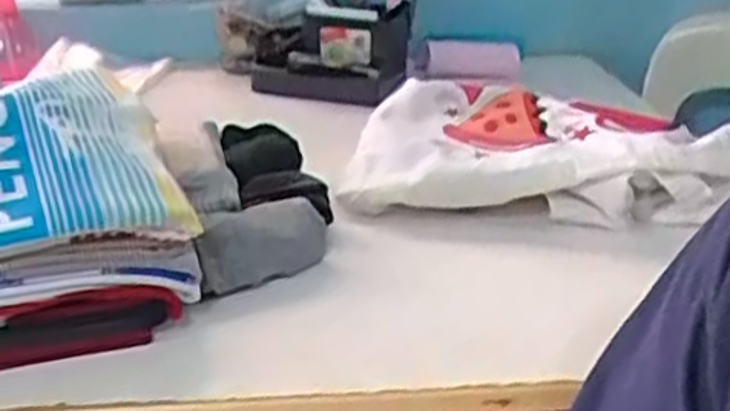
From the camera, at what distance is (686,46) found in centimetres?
107.4

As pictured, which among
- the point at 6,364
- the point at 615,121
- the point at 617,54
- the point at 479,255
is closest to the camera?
the point at 6,364

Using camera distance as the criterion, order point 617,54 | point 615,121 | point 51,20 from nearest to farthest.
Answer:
point 615,121 < point 51,20 < point 617,54

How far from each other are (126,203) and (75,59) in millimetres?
608

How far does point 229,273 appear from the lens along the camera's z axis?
595mm

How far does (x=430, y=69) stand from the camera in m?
1.04

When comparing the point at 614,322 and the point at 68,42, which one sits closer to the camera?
the point at 614,322

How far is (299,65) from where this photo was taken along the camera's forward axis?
3.286 ft

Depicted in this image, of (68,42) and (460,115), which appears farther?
(68,42)

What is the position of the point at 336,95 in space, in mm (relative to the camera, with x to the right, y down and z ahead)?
(-30, -117, 979)

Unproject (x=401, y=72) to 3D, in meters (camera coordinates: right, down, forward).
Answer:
(0.042, -0.155, 1.070)

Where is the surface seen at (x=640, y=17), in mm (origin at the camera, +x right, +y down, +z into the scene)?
(340, -232, 1141)

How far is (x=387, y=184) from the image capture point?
2.338 ft

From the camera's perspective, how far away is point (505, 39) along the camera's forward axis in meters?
1.08

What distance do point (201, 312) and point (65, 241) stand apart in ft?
0.35

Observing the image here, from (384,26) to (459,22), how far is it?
0.333 feet

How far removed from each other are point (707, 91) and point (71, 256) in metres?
0.82

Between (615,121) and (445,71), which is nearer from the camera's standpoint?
(615,121)

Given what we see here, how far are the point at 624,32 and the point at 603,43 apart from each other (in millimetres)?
33

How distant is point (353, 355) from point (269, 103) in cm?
40.4

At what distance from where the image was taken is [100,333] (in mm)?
536

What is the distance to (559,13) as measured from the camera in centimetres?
110.7

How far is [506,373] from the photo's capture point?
677 millimetres
